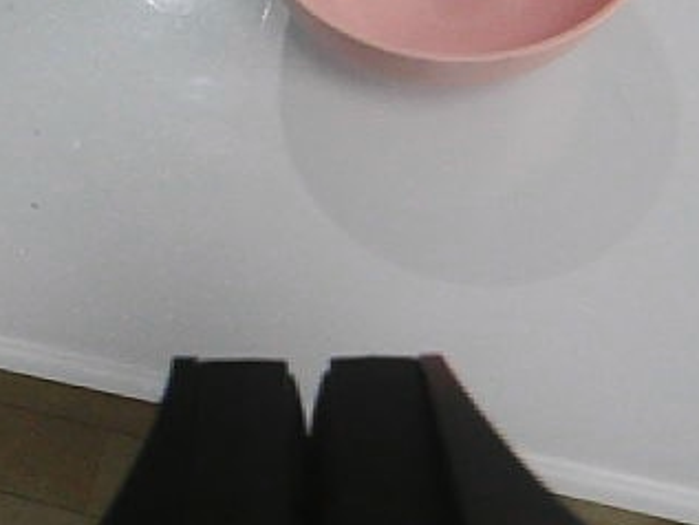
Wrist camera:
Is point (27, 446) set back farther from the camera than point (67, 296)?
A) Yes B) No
A) Yes
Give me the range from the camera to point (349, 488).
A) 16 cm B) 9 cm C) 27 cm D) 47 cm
B) 9 cm
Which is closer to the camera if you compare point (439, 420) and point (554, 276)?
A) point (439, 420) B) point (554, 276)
A) point (439, 420)
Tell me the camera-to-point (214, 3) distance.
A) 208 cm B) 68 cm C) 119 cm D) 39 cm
D) 39 cm
